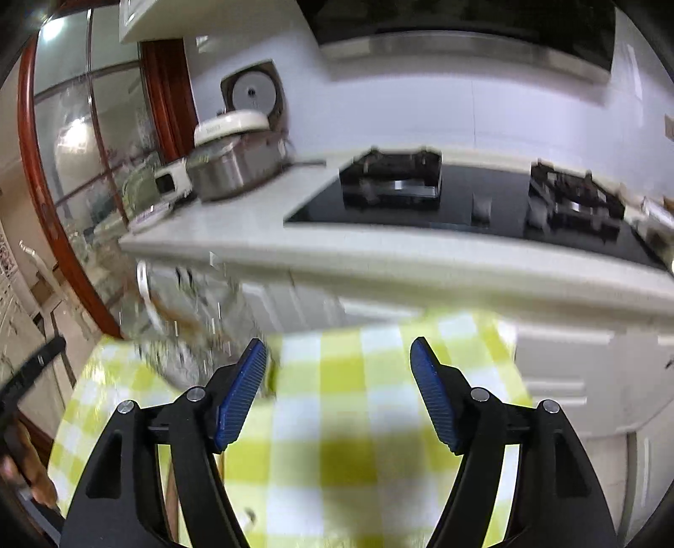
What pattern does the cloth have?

The cloth has a yellow-green and white checked pattern.

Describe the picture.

A wide-angle view past two dark gripper fingers shows a checked cloth in front of a white counter with a black gas stove and a metal pot, beside a wood-framed glass door.

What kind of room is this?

A kitchen

For this photo, is the point @ (185, 333) or the spot at (357, 162) closer to the camera?

point @ (185, 333)

